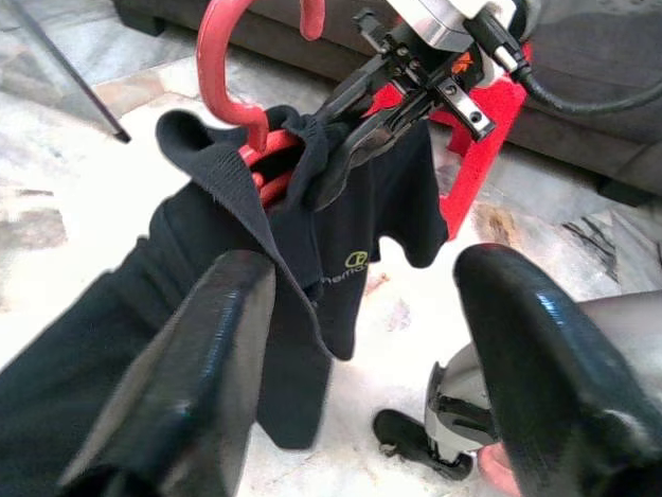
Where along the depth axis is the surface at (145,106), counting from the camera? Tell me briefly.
Estimated at 112.9 centimeters.
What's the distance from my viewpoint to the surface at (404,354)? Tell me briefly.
Depth: 89.3 centimeters.
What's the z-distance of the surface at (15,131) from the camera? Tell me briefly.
Close to 102.6 centimeters.
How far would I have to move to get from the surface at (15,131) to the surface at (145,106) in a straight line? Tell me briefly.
~30.2 centimeters
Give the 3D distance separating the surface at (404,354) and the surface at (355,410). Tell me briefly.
That's roughly 15.8 centimeters.
